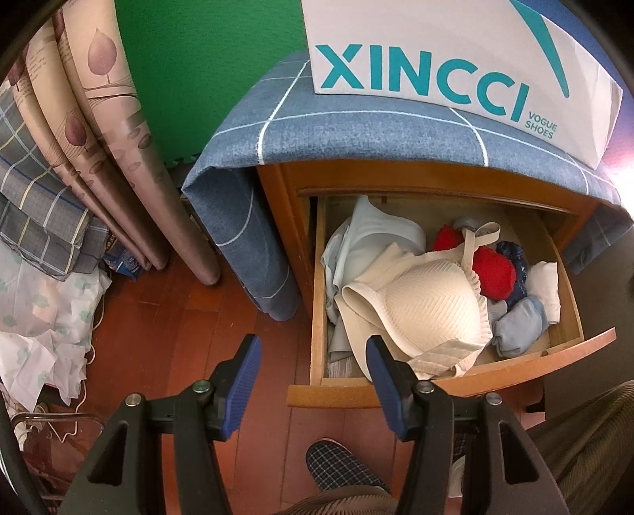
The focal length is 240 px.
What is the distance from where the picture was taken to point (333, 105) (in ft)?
0.42

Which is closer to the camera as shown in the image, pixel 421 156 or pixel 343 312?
pixel 421 156

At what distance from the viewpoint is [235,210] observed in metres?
0.18

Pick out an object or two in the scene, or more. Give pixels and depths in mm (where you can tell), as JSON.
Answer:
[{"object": "blue checked cloth", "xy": [357, 131], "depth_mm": 108}, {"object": "cream bra", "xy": [428, 305], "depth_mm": 207}, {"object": "light blue roll", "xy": [515, 325], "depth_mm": 214}, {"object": "open wooden drawer", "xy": [515, 367]}, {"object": "white shoe box", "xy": [456, 60]}]

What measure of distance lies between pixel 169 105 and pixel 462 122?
2.238 ft

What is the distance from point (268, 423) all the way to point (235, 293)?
13.55 inches

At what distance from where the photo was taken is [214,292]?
2.091 ft

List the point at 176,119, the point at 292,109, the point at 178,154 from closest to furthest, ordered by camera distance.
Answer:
the point at 292,109 → the point at 176,119 → the point at 178,154

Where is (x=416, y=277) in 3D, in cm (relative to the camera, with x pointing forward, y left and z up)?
(23.5, -10.6, -0.5)

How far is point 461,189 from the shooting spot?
0.19 m

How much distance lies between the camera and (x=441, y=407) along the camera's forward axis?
61 mm

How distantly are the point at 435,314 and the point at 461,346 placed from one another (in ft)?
0.19

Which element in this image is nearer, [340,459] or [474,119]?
[474,119]

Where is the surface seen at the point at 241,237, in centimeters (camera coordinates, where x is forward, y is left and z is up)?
(20.0, 6.2, 3.1)

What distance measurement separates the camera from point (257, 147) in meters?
0.11

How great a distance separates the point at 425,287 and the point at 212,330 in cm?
53.3

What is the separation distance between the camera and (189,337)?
22.64 inches

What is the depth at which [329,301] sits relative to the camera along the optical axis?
251mm
